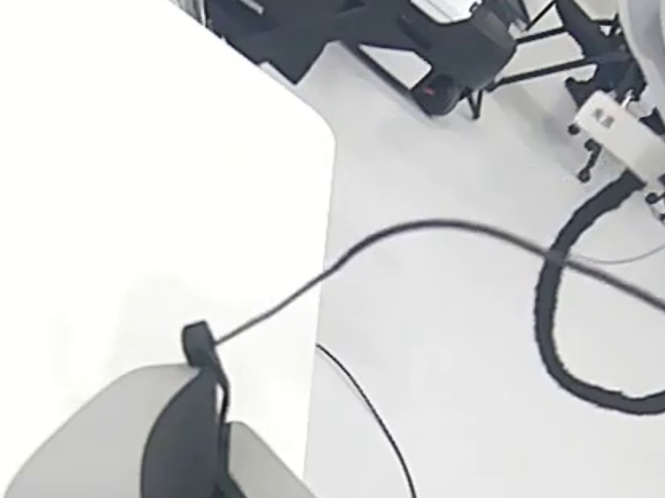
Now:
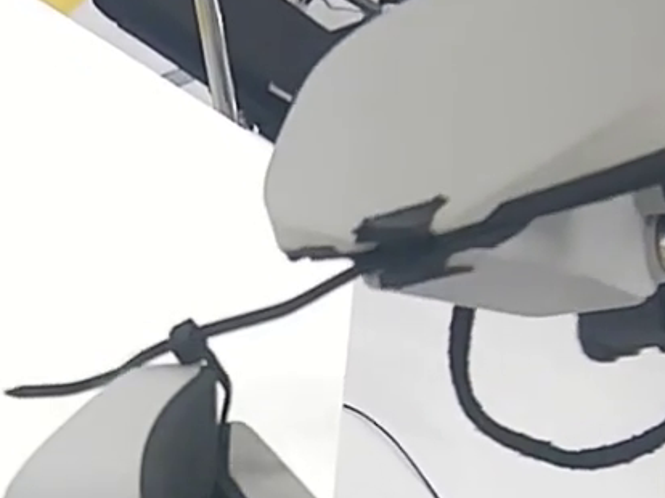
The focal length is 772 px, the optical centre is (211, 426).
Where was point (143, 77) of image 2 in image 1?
out of view
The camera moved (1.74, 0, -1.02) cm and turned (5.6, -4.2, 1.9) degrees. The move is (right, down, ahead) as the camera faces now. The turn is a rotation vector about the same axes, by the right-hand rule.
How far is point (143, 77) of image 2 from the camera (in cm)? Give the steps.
In image 1: out of view, so can't triangulate
Depth ≈ 62.7 cm
